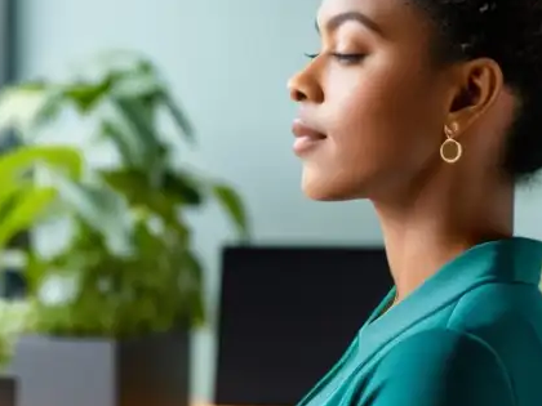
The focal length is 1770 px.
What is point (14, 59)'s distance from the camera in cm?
408

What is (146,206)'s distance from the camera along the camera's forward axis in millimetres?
3310

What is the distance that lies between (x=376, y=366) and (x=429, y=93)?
258 mm

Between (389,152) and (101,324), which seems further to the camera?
(101,324)

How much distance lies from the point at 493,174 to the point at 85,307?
152cm

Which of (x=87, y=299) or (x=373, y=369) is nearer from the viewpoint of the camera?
(x=373, y=369)

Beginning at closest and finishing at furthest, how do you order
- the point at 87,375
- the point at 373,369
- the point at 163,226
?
the point at 373,369 < the point at 87,375 < the point at 163,226

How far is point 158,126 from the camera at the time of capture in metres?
3.96

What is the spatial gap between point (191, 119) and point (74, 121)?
0.28 meters

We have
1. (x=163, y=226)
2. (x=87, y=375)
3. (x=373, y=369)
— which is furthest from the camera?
(x=163, y=226)

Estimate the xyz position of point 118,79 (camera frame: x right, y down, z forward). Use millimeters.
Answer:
(-294, -238, 3412)

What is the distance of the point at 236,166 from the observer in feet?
13.0

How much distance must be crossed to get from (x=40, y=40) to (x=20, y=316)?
1844mm

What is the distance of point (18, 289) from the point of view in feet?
13.2

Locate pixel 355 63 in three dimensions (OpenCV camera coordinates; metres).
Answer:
(0.07, -0.12, 1.55)

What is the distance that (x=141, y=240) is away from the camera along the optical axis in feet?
10.4

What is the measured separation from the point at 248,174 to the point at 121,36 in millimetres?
426

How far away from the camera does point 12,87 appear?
12.7 feet

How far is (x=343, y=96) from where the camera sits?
1547 mm

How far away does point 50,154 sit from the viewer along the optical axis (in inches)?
124

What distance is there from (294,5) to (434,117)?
2435 millimetres

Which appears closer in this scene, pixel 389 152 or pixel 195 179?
pixel 389 152

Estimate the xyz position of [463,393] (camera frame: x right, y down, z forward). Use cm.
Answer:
(15, 14, 133)
